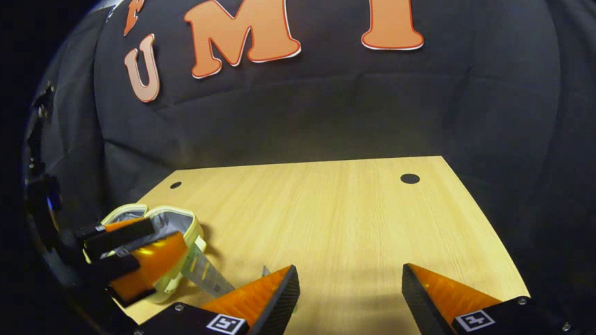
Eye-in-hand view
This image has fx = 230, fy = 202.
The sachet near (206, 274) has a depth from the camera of 0.250 meters.
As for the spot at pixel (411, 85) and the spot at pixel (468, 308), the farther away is the spot at pixel (411, 85).
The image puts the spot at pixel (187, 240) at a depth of 0.401 meters.
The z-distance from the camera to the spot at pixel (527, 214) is 0.406 meters.
